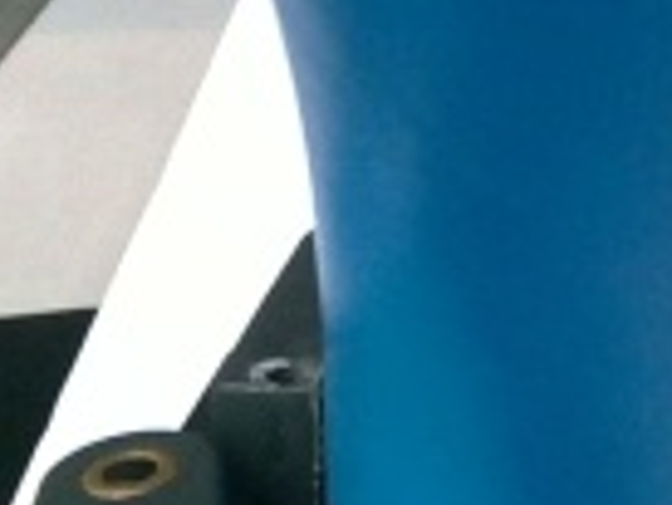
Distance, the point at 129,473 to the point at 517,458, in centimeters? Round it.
About 3 centimeters.
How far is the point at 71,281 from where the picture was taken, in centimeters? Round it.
About 114 centimeters.
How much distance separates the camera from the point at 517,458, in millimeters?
About 61 millimeters.
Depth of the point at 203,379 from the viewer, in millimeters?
About 219 millimeters.
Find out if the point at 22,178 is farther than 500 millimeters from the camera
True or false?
True.
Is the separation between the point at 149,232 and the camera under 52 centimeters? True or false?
True.
